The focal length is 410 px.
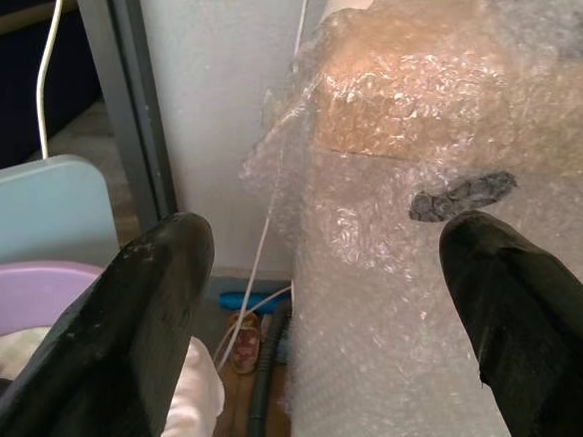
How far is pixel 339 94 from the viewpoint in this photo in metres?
0.20

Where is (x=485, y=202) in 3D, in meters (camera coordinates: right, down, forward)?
(0.104, -0.009, 0.211)

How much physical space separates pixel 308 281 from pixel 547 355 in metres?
0.22

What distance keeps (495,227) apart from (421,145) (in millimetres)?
127

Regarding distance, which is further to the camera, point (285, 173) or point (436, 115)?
point (285, 173)

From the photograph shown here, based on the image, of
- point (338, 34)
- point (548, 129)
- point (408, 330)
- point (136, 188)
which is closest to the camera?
point (548, 129)

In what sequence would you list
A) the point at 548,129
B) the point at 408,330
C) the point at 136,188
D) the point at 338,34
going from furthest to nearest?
the point at 136,188 → the point at 408,330 → the point at 338,34 → the point at 548,129

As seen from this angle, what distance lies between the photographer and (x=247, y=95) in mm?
794

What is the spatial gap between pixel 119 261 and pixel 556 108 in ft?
0.66

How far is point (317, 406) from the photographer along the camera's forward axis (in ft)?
1.13

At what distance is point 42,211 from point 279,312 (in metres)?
0.62

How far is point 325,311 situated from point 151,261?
22.3cm

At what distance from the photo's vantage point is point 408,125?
202 millimetres

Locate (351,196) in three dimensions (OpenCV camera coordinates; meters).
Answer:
(0.034, -0.013, 0.228)

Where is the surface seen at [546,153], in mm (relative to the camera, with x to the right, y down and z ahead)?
(127, -33, 195)

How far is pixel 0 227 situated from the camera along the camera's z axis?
43.9 centimetres

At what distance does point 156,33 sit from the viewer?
73.3 cm

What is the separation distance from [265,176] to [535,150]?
0.15m

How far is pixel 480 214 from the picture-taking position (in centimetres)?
9.7

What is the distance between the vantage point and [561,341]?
2.33 inches

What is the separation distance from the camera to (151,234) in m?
0.08

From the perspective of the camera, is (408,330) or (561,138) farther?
(408,330)
